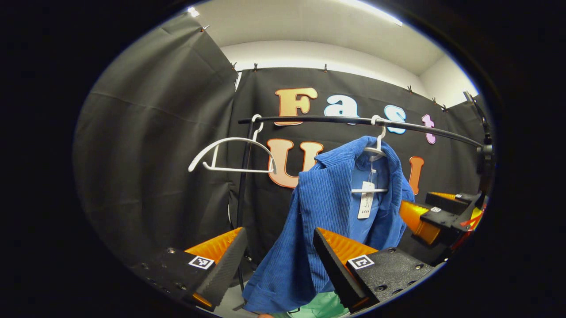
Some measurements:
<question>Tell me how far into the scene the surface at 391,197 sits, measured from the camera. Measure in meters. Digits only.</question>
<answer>0.250</answer>
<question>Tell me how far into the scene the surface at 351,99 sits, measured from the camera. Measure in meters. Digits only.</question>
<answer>0.771</answer>
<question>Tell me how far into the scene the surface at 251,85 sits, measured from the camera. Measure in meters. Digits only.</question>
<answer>0.879</answer>
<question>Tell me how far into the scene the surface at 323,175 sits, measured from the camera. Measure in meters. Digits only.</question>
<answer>0.192</answer>
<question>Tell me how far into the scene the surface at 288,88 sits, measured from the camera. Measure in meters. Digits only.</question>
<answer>0.835</answer>
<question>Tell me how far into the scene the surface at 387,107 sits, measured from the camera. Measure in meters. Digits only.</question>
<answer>0.719</answer>
